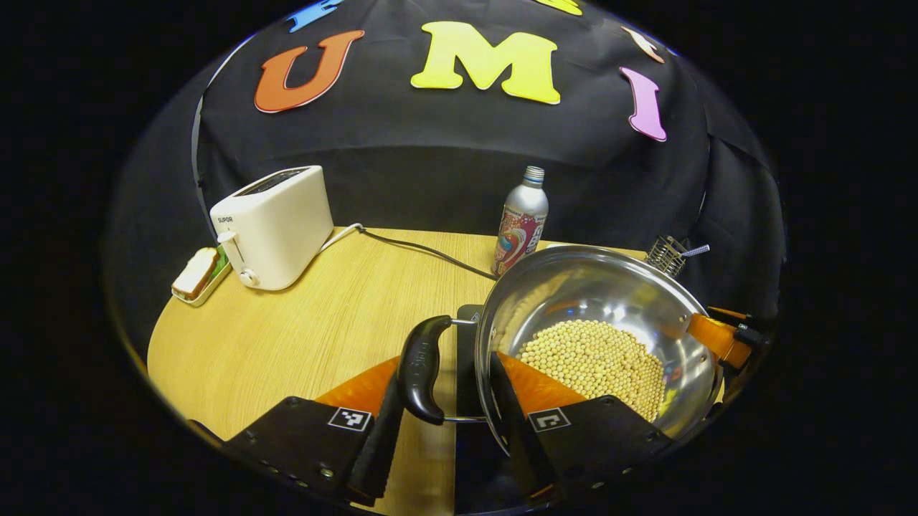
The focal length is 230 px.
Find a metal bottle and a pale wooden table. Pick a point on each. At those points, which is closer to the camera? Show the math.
Metal bottle: at (522, 222), depth ≈ 25.9 cm
Pale wooden table: at (301, 322), depth ≈ 22.3 cm
Depths: 22.3 < 25.9
Closer to the camera: pale wooden table
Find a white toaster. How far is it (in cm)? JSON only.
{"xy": [272, 226], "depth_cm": 21.1}
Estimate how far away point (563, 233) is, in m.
0.59
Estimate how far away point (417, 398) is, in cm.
9.6
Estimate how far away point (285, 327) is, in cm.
21.0
